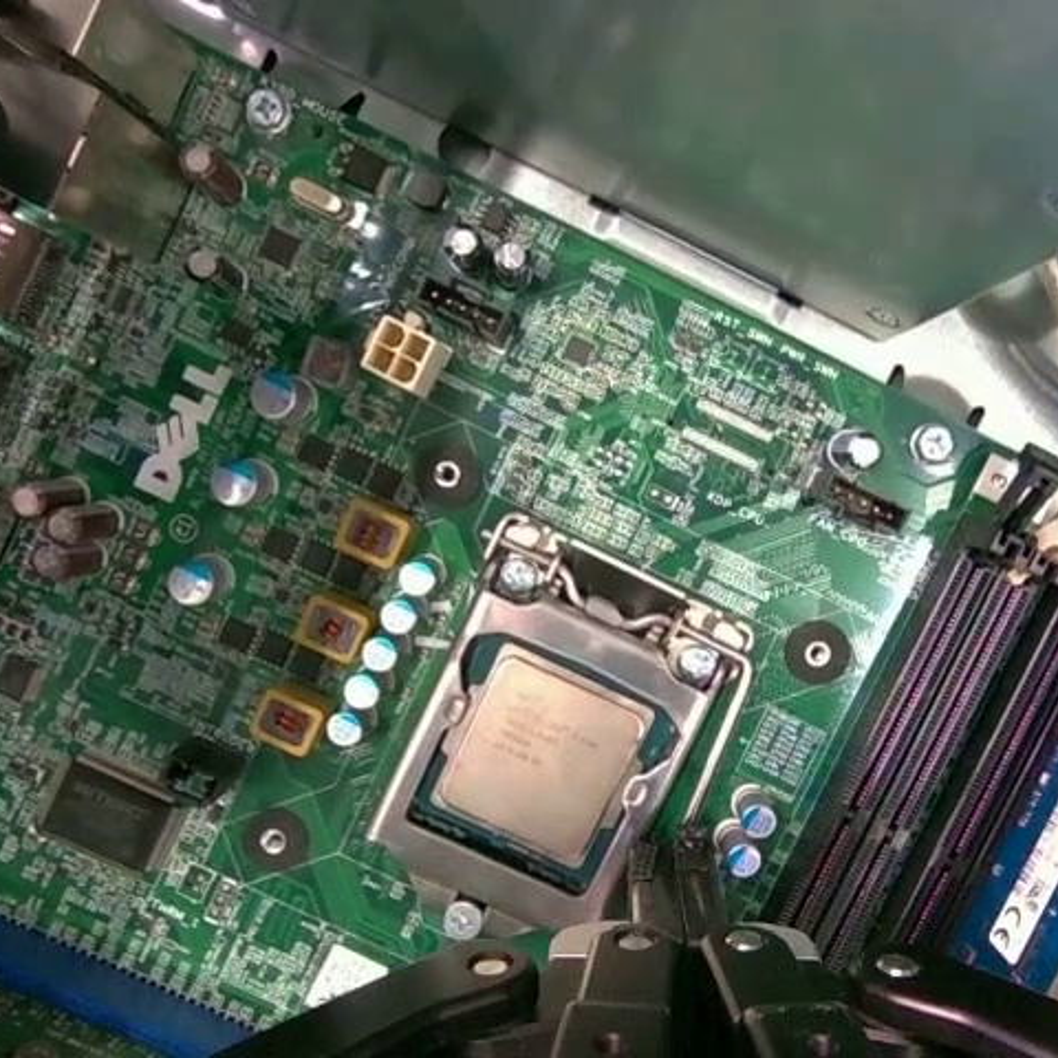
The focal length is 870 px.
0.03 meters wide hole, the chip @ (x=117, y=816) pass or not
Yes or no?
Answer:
Yes.
